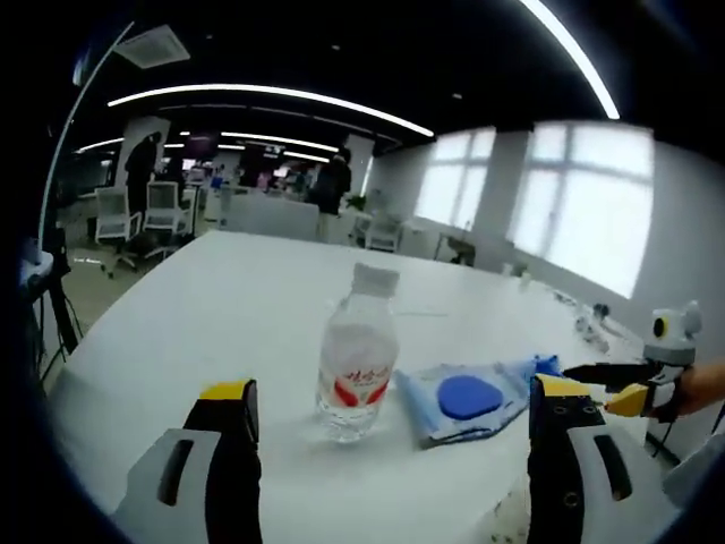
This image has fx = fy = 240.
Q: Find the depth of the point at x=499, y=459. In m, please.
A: 0.195 meters
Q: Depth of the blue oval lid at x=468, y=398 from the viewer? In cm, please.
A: 28.2 centimeters
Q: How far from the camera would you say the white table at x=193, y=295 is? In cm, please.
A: 34.7 centimeters
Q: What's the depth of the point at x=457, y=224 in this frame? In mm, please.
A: 3539 millimeters
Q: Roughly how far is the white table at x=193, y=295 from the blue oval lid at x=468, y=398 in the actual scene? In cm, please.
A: 50.0 centimeters
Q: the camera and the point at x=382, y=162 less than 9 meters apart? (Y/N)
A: Y
